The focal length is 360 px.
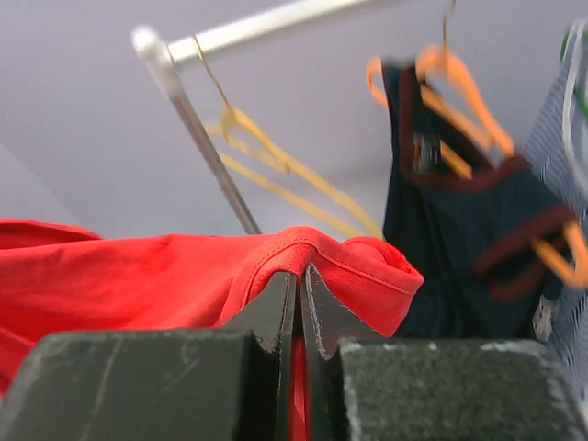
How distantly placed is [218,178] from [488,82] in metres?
0.457

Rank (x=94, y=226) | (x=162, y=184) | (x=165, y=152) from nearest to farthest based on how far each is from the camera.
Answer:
(x=165, y=152)
(x=162, y=184)
(x=94, y=226)

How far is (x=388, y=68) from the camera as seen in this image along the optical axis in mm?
461

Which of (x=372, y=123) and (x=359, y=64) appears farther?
(x=372, y=123)

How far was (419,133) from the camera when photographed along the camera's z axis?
0.447 metres

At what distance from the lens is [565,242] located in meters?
0.298

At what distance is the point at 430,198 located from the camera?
449 millimetres

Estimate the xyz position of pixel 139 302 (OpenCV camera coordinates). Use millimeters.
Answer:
(-101, 48, 224)

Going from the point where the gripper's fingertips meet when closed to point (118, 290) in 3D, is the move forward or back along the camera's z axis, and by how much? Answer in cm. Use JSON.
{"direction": "forward", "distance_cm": 7.8}

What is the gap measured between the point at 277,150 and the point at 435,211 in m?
0.329

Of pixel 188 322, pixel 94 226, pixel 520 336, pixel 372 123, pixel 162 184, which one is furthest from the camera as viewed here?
pixel 94 226

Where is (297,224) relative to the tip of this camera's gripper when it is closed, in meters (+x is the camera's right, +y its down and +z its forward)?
(-0.009, -0.021, 0.713)

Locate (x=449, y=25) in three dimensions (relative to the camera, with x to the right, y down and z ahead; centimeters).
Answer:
(21.8, -29.5, 52.5)

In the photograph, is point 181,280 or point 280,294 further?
point 181,280

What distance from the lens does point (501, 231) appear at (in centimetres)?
35.2

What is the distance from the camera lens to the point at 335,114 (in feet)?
2.125

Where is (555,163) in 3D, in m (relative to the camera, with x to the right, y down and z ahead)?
(0.332, -0.081, 0.466)

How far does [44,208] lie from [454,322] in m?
0.899

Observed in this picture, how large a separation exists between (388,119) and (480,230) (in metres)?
0.328

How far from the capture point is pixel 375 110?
0.635 metres

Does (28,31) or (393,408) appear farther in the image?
(28,31)

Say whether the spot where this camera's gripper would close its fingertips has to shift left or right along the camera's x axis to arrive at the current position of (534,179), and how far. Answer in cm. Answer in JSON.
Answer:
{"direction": "right", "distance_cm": 19.6}

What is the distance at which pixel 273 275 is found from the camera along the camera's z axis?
0.123 meters

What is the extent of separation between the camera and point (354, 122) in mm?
655

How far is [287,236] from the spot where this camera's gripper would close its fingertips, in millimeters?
21

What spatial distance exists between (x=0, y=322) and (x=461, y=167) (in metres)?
0.448

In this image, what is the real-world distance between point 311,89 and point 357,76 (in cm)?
8.0
